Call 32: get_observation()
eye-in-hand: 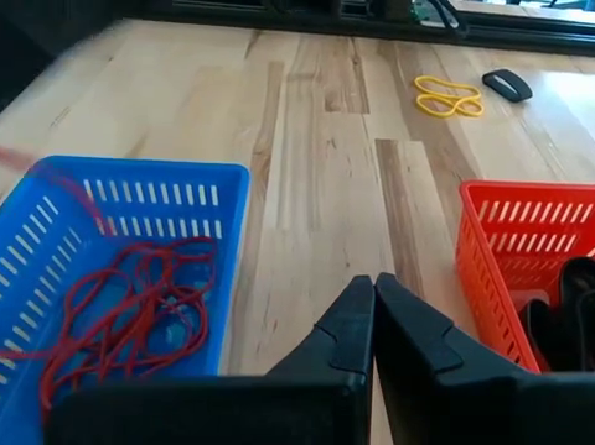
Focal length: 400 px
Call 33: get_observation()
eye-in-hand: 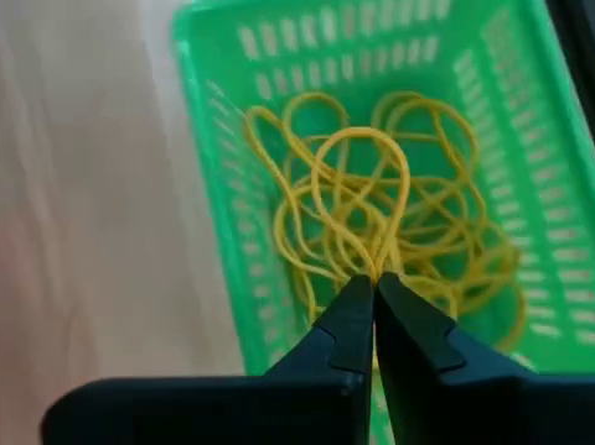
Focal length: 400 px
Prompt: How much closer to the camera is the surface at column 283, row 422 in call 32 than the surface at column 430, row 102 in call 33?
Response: 130 mm

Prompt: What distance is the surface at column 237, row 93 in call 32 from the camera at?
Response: 397 mm

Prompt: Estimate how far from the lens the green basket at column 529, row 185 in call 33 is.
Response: 137 mm

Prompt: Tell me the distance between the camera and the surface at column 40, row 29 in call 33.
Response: 193 mm

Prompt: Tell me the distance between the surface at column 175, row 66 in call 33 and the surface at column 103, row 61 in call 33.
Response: 32 mm

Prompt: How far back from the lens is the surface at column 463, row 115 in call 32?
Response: 385 mm

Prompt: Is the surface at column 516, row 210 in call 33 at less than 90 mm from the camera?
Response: No

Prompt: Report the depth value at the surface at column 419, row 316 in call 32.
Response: 75 mm

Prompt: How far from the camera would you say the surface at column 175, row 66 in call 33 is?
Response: 186 mm

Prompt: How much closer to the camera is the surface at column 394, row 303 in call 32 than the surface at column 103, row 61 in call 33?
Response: 106 mm

